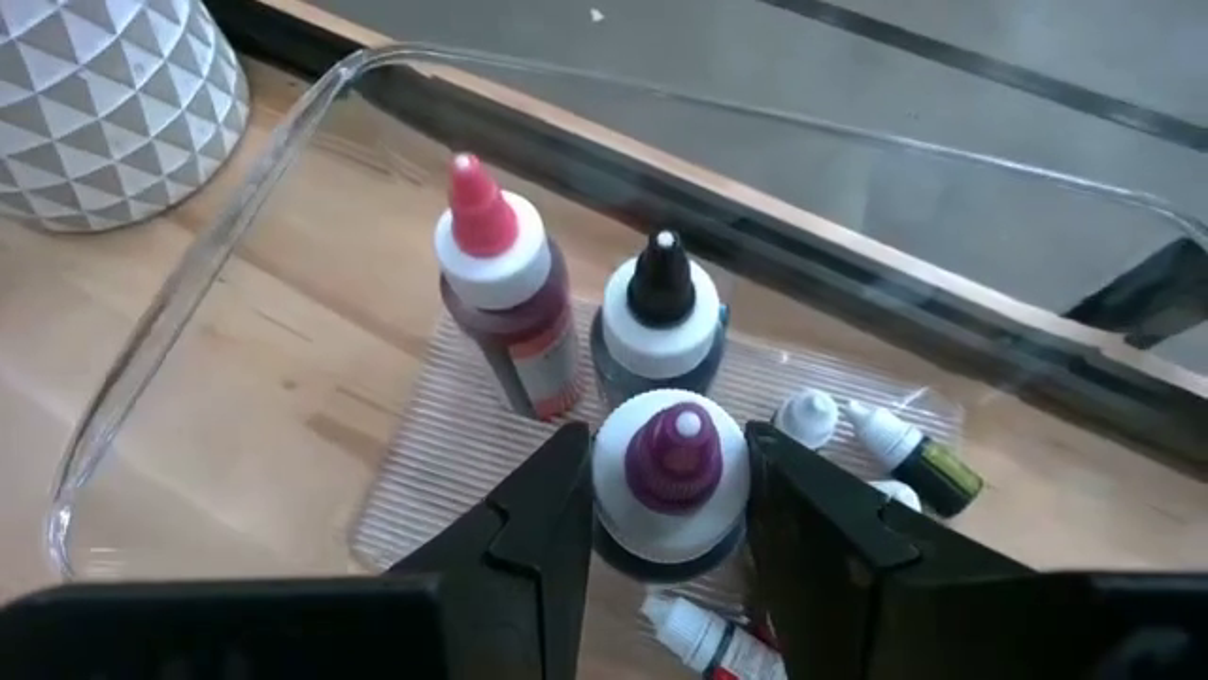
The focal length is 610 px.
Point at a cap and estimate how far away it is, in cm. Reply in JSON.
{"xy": [672, 456], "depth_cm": 8.6}
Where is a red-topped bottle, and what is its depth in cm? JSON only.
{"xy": [504, 289], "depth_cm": 14.9}
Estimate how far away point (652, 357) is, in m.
0.140
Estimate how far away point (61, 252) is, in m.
0.268
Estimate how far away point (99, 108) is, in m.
0.228
